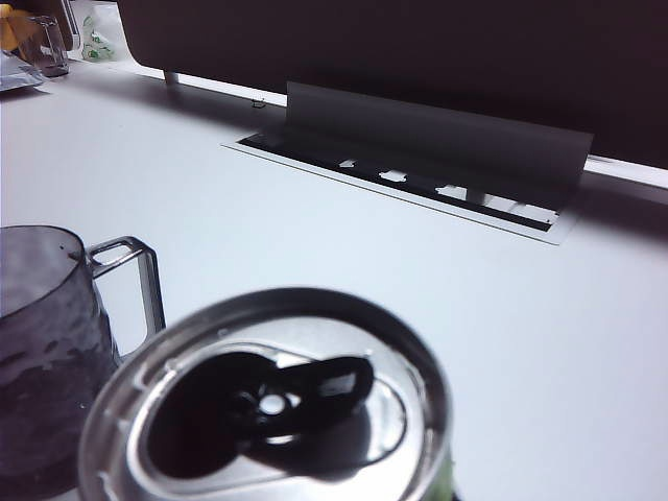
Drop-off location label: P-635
Query: Please compare the spot at [254, 49] and the spot at [612, 271] and say which is nearer to the camera.
Result: spot at [612, 271]
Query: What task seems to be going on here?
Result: The camera seems to be close to a drink can, perhaps to pick it up or move it.
Query: How far does the cup at [47, 356] sit from the spot at [82, 262] (cm)? Digits only.
Result: 3.8
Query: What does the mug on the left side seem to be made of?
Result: It seems to be made of tinted see-through glass or plastic.
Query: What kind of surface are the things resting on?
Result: They are resting on a smooth, pale tabletop.
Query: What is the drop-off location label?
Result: P-635
Query: Estimate the distance between the camera and the cup at [47, 356]. (Unit: cm) Digits only.
Result: 18.1
